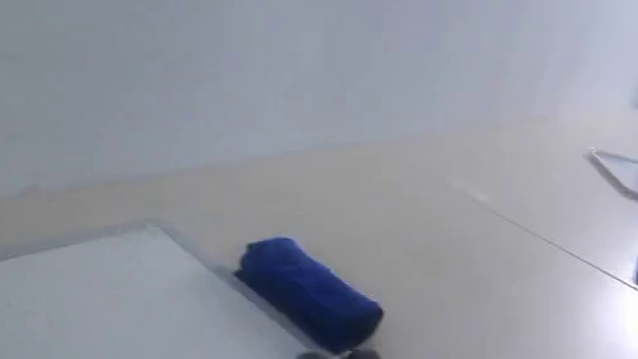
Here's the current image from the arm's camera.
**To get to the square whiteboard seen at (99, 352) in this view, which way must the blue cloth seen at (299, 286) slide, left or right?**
left

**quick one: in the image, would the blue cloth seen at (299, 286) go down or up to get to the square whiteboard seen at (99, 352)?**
down

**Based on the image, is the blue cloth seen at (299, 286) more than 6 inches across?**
nope

